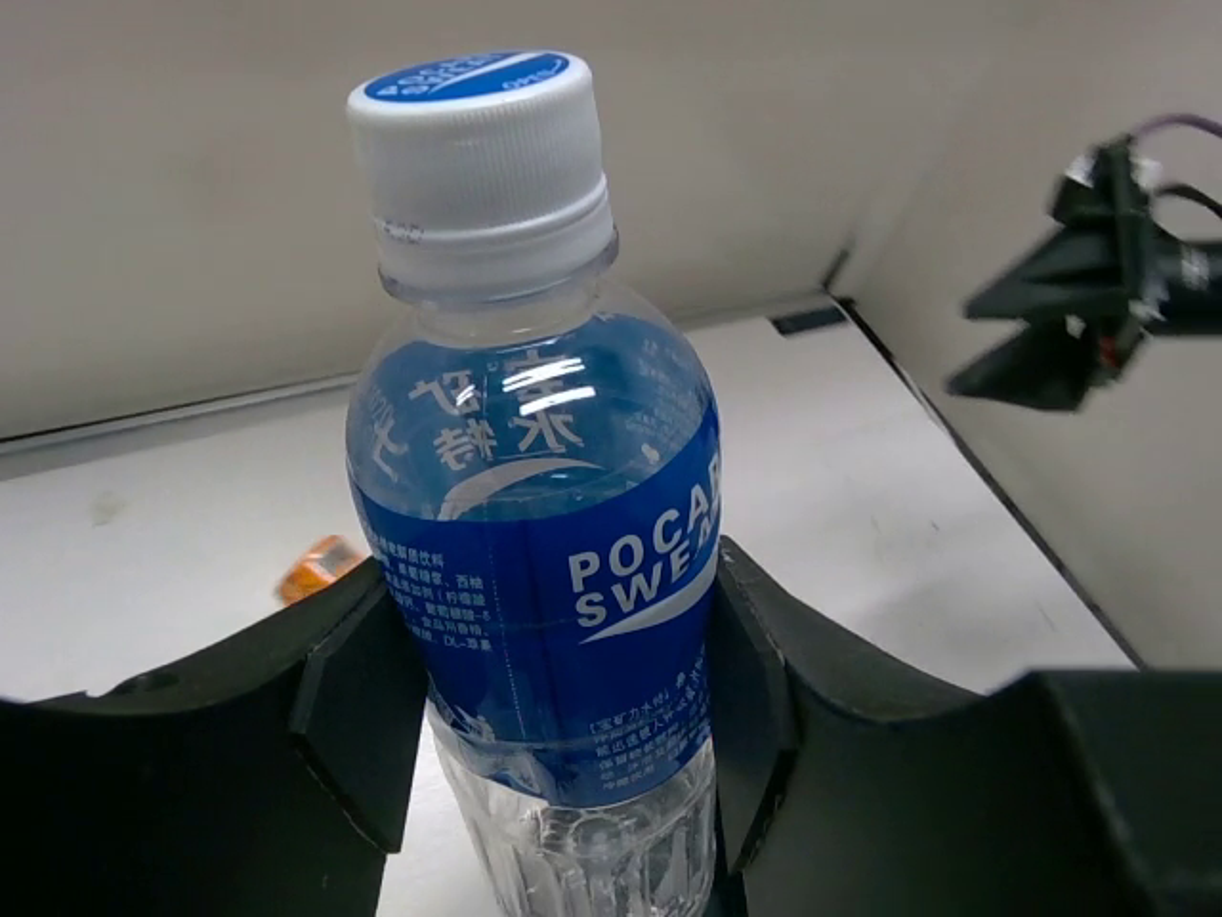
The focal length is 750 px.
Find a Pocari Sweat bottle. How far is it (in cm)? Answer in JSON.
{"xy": [531, 415], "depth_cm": 9.4}
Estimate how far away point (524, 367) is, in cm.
9.6
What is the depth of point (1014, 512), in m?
0.877
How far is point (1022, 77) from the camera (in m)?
0.761
